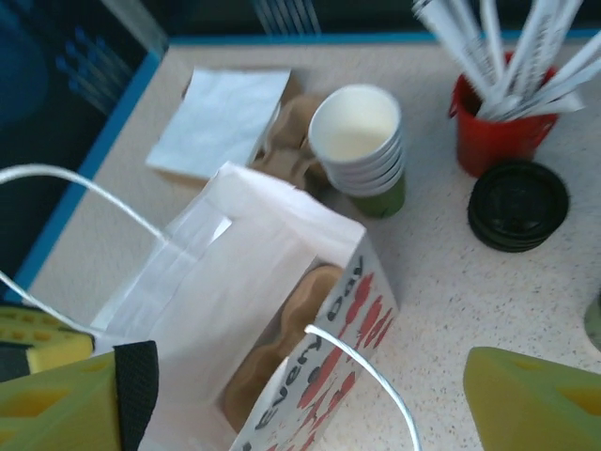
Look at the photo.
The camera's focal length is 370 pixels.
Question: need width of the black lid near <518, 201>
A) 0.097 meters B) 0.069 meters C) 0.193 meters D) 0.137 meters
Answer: A

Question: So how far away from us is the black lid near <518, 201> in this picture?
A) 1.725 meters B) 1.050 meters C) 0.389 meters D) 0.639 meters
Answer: C

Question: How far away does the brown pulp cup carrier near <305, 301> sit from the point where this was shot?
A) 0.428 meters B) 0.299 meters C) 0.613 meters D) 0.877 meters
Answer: A

